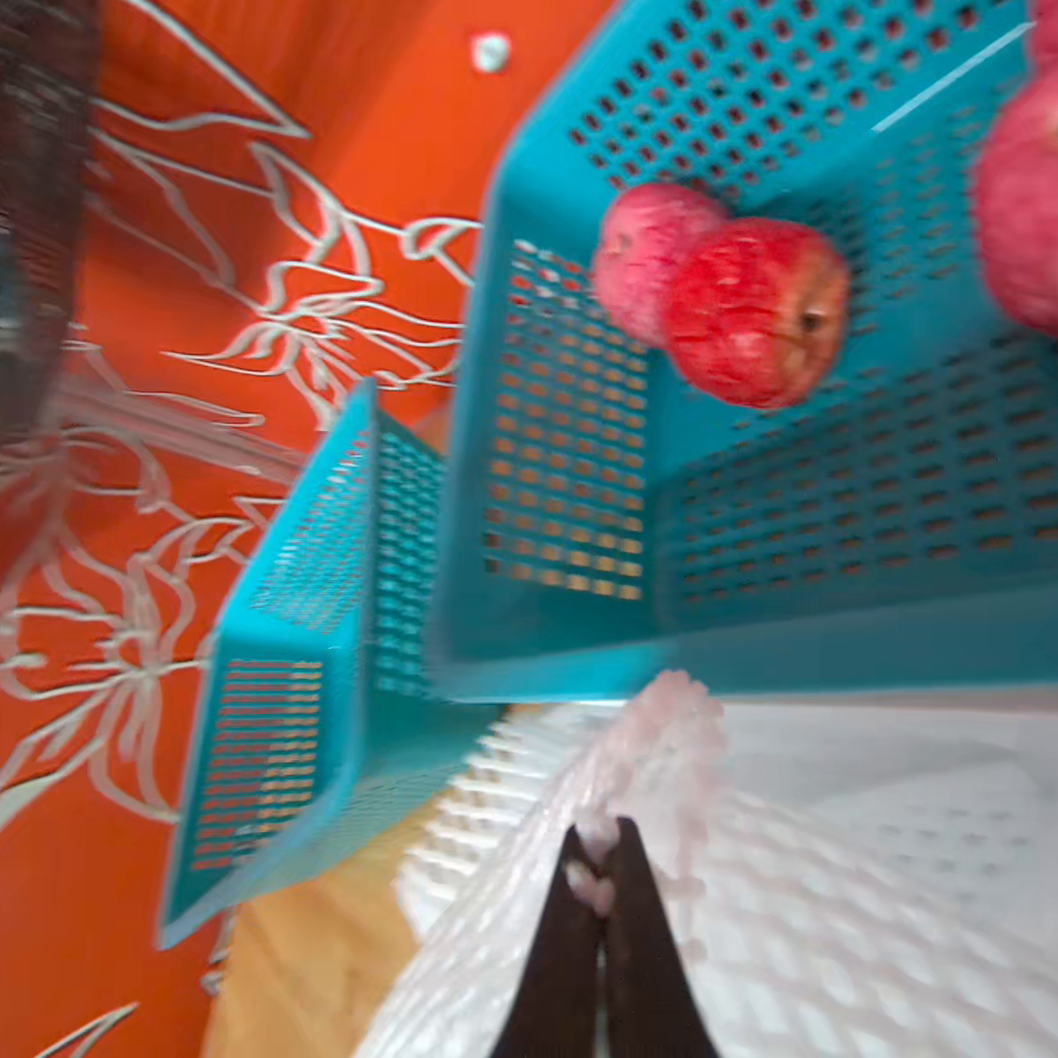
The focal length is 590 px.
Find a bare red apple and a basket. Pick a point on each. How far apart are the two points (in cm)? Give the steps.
Bare red apple: pixel (760, 292), depth: about 21.0 cm
Basket: pixel (1013, 509), depth: about 18.3 cm
Gap across the image: about 10.1 cm
Depth gap = 21.0 - 18.3 = 2.7 cm
Distance = sqrt(gap across the image^2 + depth gap^2) = sqrt(10.1^2 + 2.7^2) = 10.5 cm
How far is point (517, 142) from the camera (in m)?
0.297
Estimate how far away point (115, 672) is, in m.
0.652
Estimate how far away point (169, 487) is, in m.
0.714
